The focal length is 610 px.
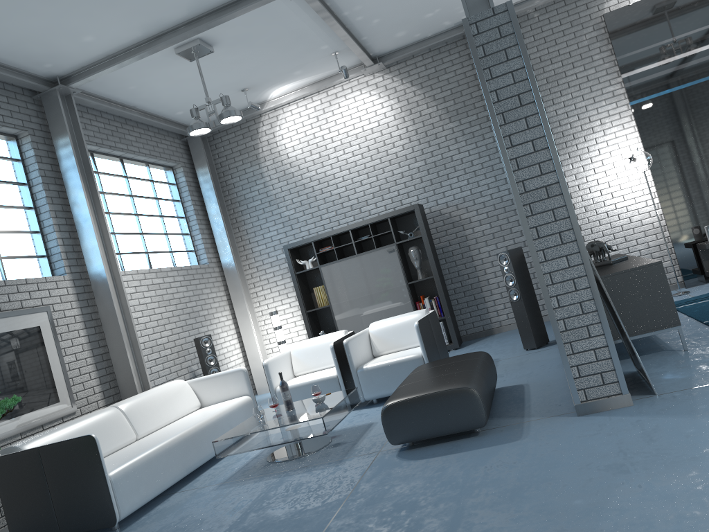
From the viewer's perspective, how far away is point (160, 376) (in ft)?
23.0

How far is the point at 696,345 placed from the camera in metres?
4.56

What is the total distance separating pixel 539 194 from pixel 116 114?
558 centimetres

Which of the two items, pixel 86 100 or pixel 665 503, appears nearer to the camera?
pixel 665 503

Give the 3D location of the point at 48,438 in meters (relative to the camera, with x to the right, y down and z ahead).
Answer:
(-2.20, 1.24, 4.41)

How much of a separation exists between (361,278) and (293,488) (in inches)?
174

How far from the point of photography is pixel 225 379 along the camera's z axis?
6.10 m

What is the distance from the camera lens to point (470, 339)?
8.28m

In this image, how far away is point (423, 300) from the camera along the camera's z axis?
7903 mm

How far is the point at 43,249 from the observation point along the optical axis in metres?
6.09

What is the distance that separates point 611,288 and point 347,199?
4.70 metres

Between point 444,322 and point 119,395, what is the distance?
13.5ft

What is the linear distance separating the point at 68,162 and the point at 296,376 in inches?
126

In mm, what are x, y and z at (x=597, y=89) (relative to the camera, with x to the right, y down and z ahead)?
(3054, -2226, 7727)

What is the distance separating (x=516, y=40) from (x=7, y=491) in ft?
14.5

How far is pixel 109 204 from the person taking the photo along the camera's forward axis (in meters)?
7.33

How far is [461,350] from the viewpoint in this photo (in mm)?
7624

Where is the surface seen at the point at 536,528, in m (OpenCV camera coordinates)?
(0.71, 1.03, 2.40)

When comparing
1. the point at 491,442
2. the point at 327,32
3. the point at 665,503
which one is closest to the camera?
the point at 665,503

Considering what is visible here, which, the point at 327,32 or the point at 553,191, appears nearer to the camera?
the point at 553,191

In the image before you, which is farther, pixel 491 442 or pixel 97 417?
pixel 97 417

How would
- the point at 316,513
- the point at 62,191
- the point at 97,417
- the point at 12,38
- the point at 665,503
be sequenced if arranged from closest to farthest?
1. the point at 665,503
2. the point at 316,513
3. the point at 97,417
4. the point at 12,38
5. the point at 62,191

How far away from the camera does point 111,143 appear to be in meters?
7.37
